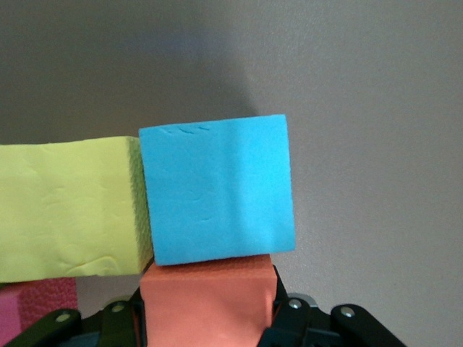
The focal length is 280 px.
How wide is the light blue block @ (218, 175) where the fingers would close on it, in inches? About 2.4 in.
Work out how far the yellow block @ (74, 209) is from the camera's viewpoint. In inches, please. About 4.6 in.
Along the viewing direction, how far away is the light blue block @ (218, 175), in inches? About 4.6 in.
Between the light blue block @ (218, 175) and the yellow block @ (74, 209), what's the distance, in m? About 0.062 m.
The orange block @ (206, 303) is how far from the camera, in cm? About 11.6 cm.
